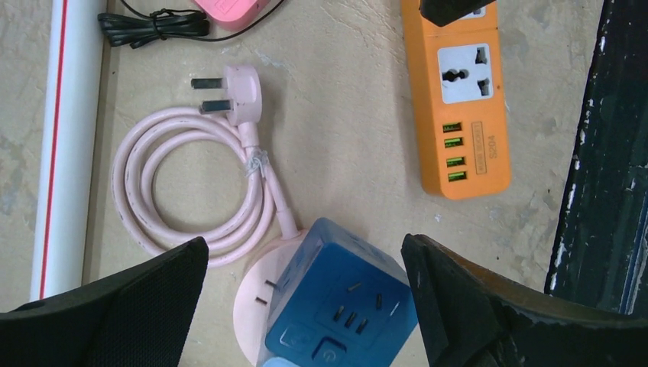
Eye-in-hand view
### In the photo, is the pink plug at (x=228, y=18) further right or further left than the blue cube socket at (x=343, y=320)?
left

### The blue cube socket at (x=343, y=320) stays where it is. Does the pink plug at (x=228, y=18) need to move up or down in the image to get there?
down

